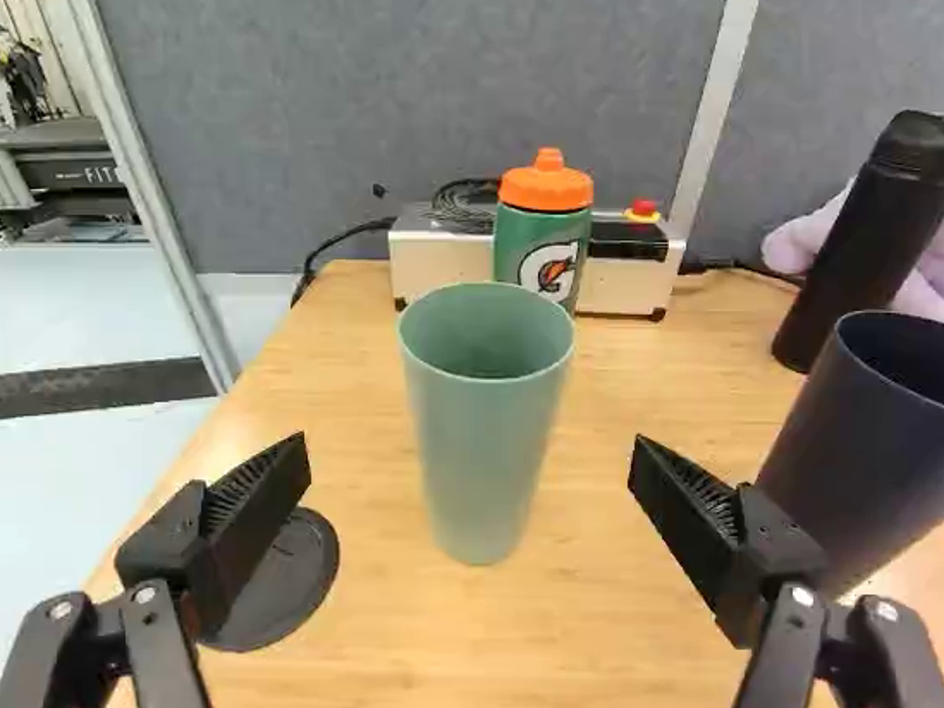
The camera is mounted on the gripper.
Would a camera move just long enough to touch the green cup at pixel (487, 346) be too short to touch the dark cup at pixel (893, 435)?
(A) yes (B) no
(B) no
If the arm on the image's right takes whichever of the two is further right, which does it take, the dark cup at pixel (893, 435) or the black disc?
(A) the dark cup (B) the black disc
(A) the dark cup
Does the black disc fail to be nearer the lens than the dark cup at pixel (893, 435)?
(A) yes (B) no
(A) yes
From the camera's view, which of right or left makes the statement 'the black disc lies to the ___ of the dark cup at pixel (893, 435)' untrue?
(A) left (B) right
(B) right
